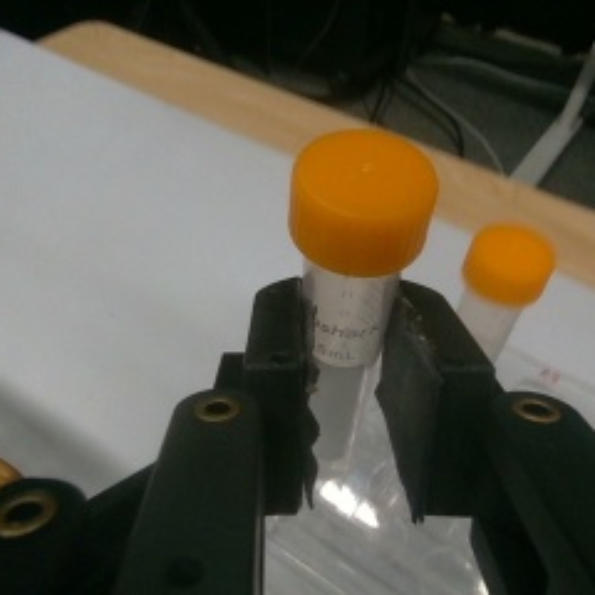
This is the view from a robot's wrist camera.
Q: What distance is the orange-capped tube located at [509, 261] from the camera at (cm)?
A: 13 cm
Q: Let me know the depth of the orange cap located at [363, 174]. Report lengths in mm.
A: 61 mm
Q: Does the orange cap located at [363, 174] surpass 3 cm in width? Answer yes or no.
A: no
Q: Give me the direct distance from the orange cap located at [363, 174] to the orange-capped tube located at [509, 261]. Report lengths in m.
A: 0.08 m
